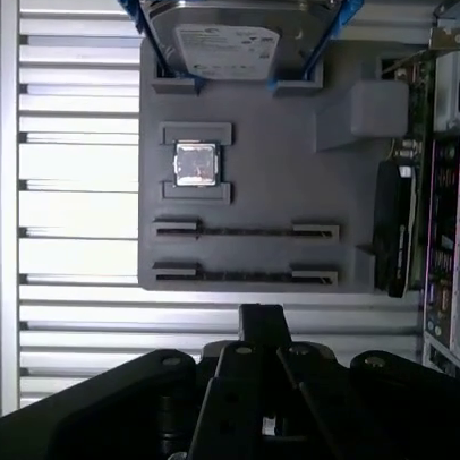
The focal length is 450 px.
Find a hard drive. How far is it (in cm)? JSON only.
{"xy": [227, 22], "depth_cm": 23.3}
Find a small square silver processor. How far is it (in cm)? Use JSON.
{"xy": [195, 158], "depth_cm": 34.7}
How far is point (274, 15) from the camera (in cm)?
22.3
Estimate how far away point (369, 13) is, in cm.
36.4
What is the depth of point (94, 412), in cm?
8.8
